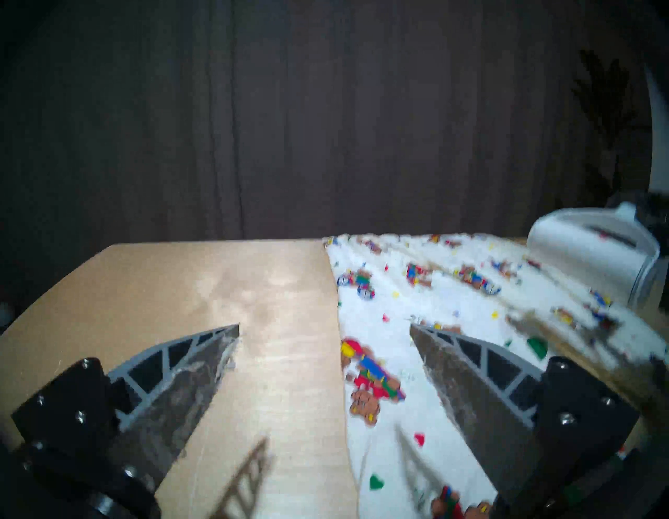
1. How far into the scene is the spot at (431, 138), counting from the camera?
About 103.4 centimeters
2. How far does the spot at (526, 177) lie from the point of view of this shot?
About 110.3 centimeters
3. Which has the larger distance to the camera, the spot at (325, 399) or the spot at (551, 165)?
The spot at (551, 165)
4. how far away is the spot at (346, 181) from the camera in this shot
About 108.9 centimeters
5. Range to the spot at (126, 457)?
About 4.4 centimeters
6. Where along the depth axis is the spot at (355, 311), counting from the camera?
About 27.4 centimeters
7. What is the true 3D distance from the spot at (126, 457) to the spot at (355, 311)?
About 24.2 centimeters
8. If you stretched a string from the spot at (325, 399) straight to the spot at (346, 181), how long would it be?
About 100.4 centimeters
